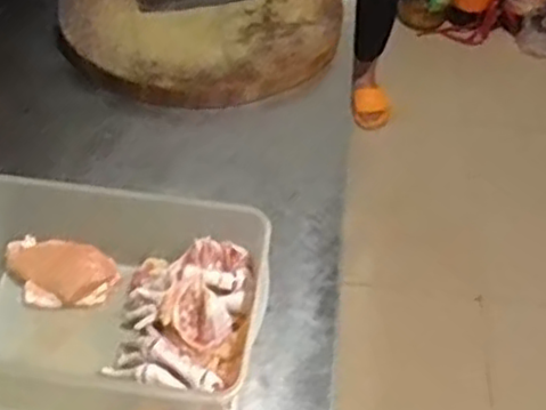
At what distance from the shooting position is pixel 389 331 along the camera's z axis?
1743mm

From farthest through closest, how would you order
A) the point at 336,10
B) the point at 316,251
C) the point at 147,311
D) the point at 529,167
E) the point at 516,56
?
the point at 516,56 → the point at 529,167 → the point at 336,10 → the point at 316,251 → the point at 147,311

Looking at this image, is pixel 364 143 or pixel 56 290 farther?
pixel 364 143

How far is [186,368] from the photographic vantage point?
727mm

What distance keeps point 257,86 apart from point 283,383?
429 millimetres

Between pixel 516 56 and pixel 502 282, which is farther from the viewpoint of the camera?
pixel 516 56

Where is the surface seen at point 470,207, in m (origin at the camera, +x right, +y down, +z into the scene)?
(0.481, 0.005, 1.946)

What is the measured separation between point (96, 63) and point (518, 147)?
1.38 metres

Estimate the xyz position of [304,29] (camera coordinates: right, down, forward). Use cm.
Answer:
(4.5, -25.0, 110.8)

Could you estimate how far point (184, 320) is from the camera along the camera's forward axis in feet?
2.48

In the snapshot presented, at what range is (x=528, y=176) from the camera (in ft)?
6.66

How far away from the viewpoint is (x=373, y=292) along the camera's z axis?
1770 millimetres

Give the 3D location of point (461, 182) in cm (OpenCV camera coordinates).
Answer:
(47.6, -5.9, 201.3)

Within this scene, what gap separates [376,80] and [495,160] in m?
0.41

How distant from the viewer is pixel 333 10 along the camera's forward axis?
3.759 feet

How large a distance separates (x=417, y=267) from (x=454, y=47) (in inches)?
36.08

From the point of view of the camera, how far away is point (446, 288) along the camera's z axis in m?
1.80

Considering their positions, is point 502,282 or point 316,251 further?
point 502,282

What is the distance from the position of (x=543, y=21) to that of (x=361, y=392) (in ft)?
4.67

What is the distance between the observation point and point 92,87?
109.5 centimetres

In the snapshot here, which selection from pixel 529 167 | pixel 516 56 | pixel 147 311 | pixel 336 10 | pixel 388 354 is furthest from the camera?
pixel 516 56

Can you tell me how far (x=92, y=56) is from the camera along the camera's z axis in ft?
3.49

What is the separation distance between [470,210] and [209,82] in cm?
107.4
